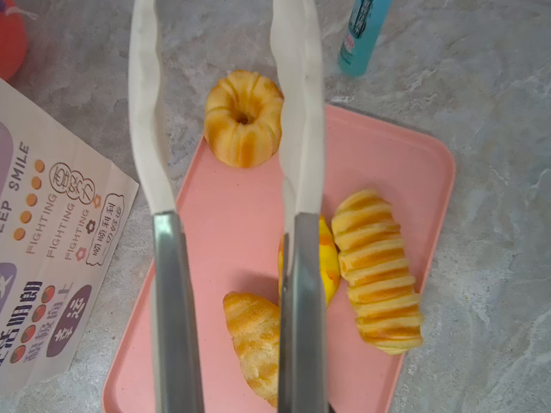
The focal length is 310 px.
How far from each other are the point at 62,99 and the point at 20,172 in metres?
0.240

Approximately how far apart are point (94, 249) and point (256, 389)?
199 millimetres

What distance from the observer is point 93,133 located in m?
0.372

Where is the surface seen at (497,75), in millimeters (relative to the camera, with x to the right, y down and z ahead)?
(243, -133, 391)

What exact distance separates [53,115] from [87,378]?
0.301m

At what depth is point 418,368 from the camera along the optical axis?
0.314 meters

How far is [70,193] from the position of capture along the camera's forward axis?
24.2 centimetres

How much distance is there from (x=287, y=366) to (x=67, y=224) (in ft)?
0.827

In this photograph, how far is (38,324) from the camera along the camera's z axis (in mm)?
239

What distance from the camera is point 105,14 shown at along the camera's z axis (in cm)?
41.1

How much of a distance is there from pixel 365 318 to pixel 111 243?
26.8 cm

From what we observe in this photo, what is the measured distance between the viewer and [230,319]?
0.282 meters

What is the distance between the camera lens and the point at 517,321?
327 mm

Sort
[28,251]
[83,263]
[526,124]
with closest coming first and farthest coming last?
1. [28,251]
2. [83,263]
3. [526,124]

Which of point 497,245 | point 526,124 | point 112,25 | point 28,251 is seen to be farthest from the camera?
point 112,25

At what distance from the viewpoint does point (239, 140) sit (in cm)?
31.4

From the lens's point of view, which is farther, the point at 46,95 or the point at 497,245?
the point at 46,95

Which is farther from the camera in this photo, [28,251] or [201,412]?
[28,251]

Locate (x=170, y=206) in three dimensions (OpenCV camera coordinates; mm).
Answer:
(-26, 0, 74)

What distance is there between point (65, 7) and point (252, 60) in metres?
0.266

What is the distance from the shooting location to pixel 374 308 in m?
0.275

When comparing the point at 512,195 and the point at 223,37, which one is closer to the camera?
the point at 512,195

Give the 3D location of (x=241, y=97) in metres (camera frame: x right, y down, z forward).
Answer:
(-0.038, -0.102, 0.328)
